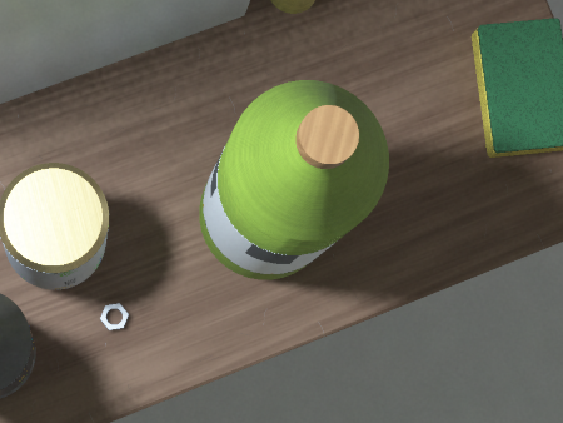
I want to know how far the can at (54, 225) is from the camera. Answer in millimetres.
About 1066 millimeters.
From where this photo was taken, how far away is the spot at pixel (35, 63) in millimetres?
Looks like 1114 millimeters.
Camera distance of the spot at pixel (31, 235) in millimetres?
The spot at pixel (31, 235) sits about 1064 millimeters away.
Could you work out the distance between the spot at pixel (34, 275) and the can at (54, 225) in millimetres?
~52 millimeters
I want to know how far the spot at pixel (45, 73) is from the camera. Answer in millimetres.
Estimated at 1155 millimeters.
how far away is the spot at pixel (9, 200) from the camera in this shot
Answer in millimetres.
It's 1065 millimeters away.
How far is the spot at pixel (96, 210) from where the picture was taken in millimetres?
I'd say 1070 millimeters.
